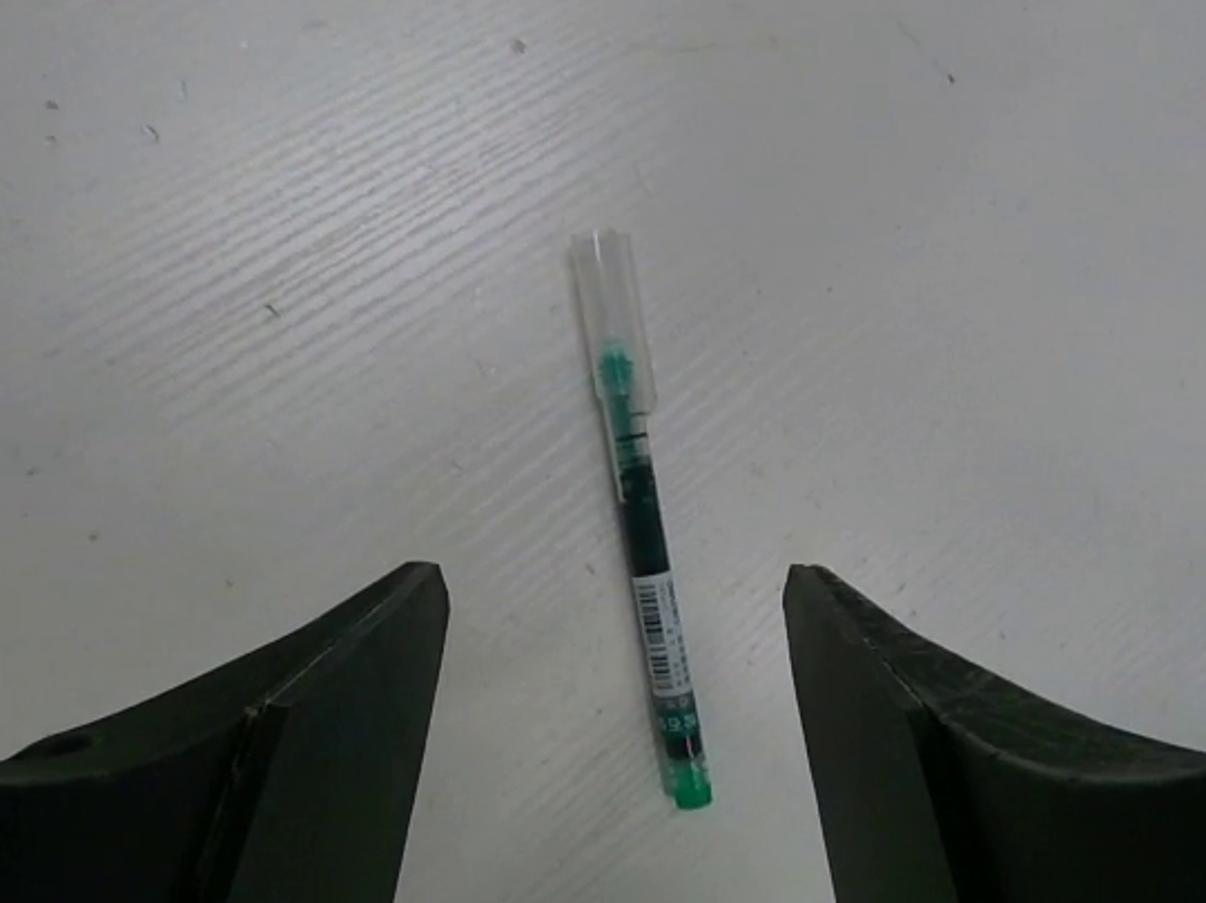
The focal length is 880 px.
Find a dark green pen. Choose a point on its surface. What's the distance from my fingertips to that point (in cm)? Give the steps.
Where the fingertips would meet: pixel (611, 582), depth ≈ 14.9 cm
Dark green pen: pixel (603, 261), depth ≈ 21.0 cm
Ahead = object depth − fingertip depth = 21.0 − 14.9 = 6.1 cm
Right of the fingertips ≈ -0.4 cm
Down from the fingertips ≈ -7.0 cm
Straight-line distance = √(ahead² + right² + down²) = √(6.1² + (-0.4)² + (-7.0)²) = 9.3 cm
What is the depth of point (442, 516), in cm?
20.2
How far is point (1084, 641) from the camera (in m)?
0.257
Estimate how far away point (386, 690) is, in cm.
11.5
